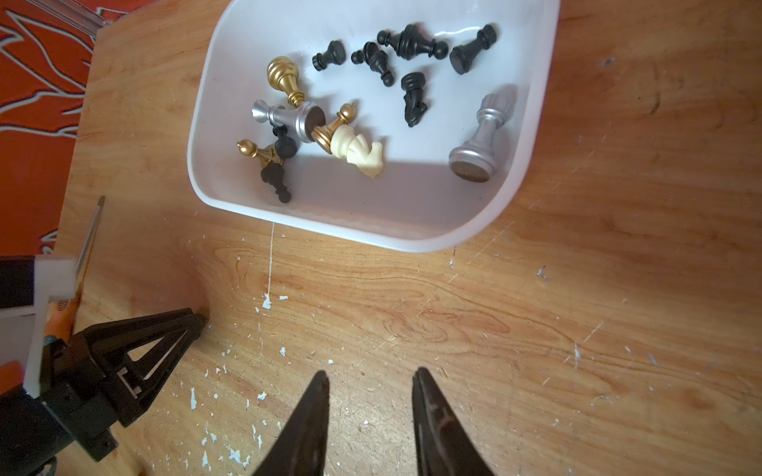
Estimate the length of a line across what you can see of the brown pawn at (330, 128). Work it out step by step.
Real size ≈ 4.0 cm
Edges: (319, 145), (348, 103)
Size in pixels = sqrt((348 - 319)^2 + (145 - 103)^2) = 51 px
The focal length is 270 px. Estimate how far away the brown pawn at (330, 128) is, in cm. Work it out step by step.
Distance = focal length * real size / size in pixels = 270 * 4.0 / 51 = 21.2 cm
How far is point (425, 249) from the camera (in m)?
0.12
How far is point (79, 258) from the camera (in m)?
0.43
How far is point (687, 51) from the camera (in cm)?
14.0
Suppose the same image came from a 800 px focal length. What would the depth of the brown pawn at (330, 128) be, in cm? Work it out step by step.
Distance = focal length * real size / size in pixels = 800 * 4.0 / 51 = 62.7 cm
